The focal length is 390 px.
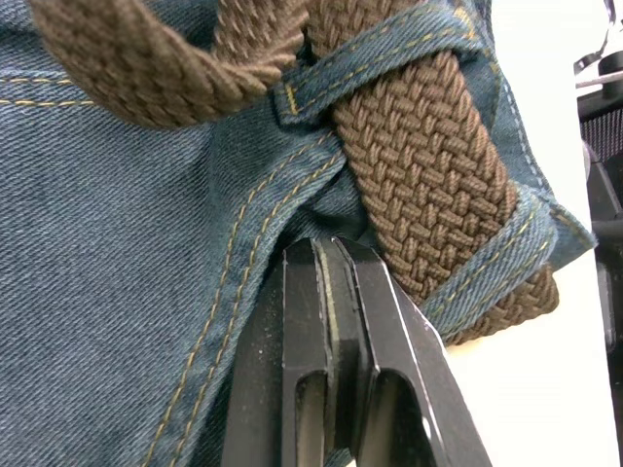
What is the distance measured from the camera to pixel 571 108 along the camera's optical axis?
161 mm

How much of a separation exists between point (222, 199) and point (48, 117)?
1.68 inches

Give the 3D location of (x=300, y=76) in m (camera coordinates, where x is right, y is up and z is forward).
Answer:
(-0.002, 0.036, 0.089)

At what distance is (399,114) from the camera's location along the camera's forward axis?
0.09 metres

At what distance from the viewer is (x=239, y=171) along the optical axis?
9.2 cm

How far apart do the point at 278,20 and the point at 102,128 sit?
0.157ft

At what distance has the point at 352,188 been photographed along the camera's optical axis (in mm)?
91

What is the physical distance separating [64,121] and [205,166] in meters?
0.03

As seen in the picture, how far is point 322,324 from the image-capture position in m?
0.06

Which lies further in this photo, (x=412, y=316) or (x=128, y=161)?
(x=128, y=161)

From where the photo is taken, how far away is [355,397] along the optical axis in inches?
2.45

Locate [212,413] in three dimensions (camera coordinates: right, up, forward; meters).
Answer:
(-0.021, -0.039, 0.082)

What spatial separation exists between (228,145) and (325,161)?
0.02 metres

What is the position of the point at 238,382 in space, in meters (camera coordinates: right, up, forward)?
(-0.011, -0.022, 0.056)

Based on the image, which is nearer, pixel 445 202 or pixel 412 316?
pixel 412 316

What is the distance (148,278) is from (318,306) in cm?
4.6

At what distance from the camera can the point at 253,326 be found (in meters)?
0.06

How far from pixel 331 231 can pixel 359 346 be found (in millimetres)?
40

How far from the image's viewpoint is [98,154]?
90 mm

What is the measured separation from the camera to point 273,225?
0.08 metres
